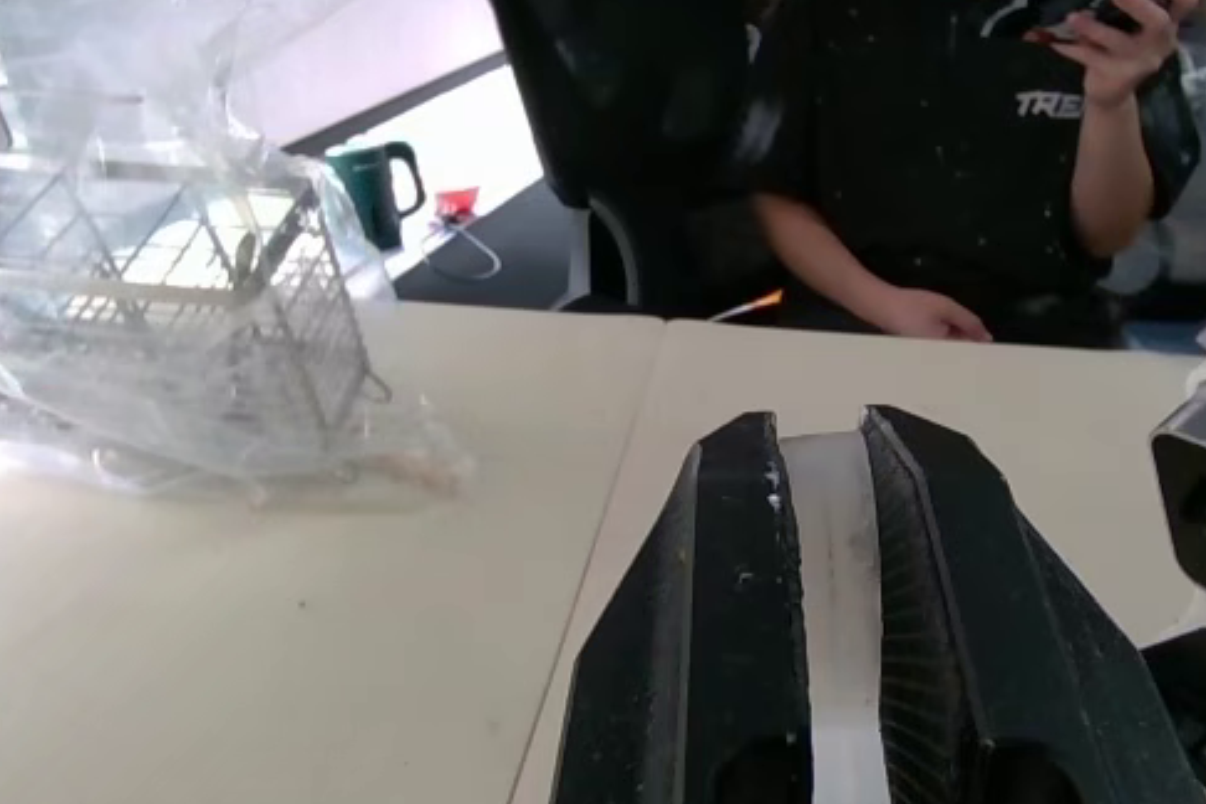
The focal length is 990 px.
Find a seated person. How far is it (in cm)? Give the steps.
Position in the image: (971, 93)
Edges: (761, 49), (1180, 61)
Size in pixels = sqrt((1180 - 761)**2 + (61 - 49)**2) = 419 px
True size ~ 45.3 cm
Depth = focal length * true size / size in pixels = 990 * 45.3 / 419 = 107.0 cm
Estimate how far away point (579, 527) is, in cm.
47.8
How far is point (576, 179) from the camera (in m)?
1.077
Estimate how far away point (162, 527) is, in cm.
46.5
